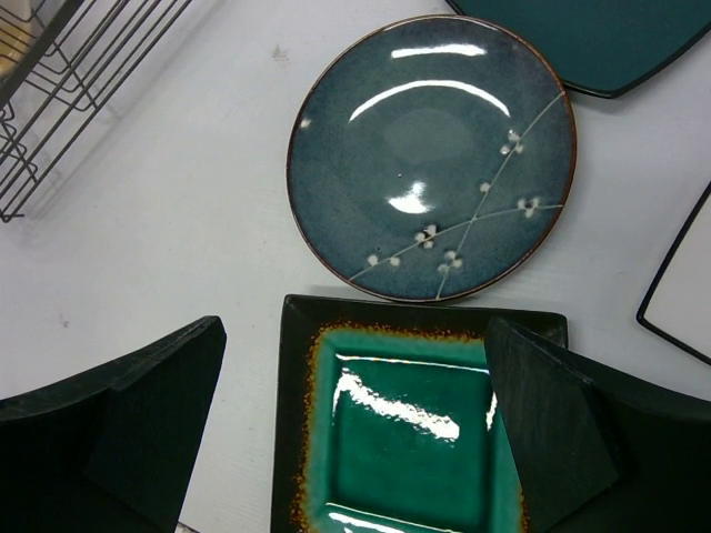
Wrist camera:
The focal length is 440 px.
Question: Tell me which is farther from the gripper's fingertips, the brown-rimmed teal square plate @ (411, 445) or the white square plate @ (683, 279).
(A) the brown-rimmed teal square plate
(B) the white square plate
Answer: (B)

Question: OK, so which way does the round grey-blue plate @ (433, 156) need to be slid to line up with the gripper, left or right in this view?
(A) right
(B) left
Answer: (B)

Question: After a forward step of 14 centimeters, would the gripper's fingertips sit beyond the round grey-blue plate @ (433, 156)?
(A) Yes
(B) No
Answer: (B)

